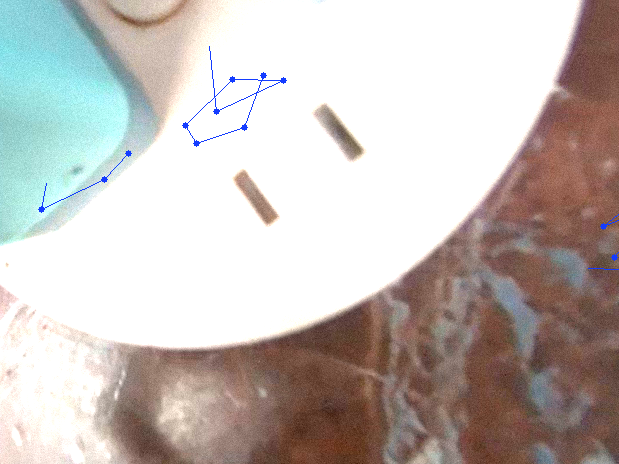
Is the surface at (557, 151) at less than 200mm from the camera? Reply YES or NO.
YES
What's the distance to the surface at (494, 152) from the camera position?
Estimated at 81mm.
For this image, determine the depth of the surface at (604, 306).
I'd estimate 107mm.
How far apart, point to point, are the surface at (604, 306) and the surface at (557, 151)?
Roughly 22mm in a straight line.
